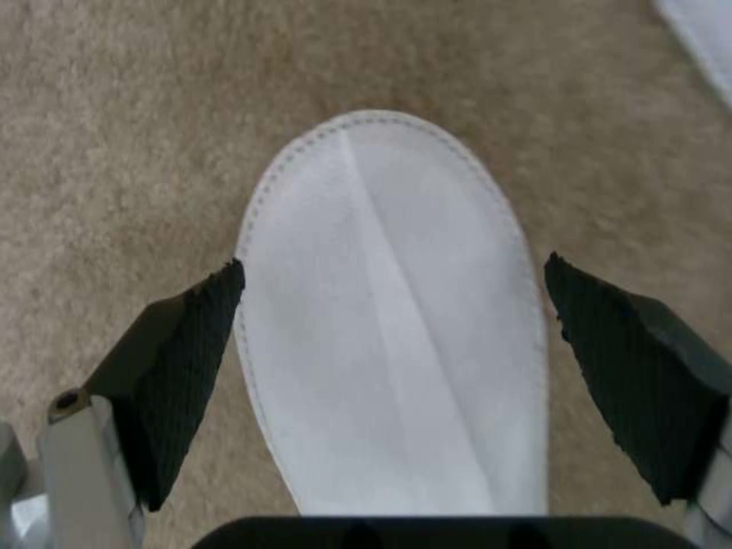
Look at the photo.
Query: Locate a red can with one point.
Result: This image doesn't seem to have a red can in it.
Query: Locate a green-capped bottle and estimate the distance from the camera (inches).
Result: I can't see the green-capped bottle here.
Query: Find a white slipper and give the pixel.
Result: (390,322)
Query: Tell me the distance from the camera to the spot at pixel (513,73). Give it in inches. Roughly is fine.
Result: The distance from the camera to the spot at pixel (513,73) comes out to 5 inches.
